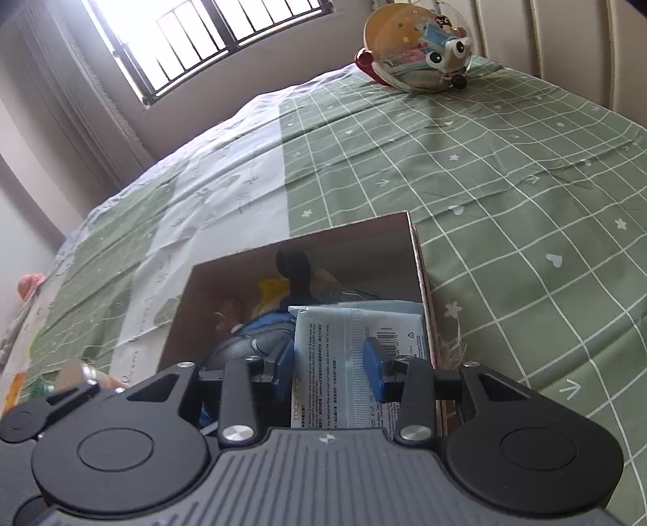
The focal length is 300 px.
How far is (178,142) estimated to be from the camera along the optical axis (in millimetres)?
1775

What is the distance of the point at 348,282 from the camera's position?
0.243 m

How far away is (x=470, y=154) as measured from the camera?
320mm

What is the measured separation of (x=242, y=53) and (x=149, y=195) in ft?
4.438

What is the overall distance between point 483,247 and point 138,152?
2.183m

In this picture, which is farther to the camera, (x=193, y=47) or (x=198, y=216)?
(x=193, y=47)

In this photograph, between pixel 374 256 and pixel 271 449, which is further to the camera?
pixel 374 256

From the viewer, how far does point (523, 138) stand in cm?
30.3

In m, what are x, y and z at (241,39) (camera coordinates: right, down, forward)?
(-0.550, -1.489, 1.448)

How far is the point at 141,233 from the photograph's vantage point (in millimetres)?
578

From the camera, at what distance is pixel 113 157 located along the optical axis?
5.303 feet

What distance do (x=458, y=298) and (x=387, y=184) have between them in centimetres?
17.8

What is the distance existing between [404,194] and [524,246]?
0.144 meters

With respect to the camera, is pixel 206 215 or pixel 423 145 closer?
pixel 423 145

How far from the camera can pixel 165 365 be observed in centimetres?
20.1

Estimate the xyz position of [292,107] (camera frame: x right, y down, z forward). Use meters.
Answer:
(-0.095, -0.447, 0.728)

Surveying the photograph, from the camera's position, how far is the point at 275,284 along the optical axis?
0.787 feet
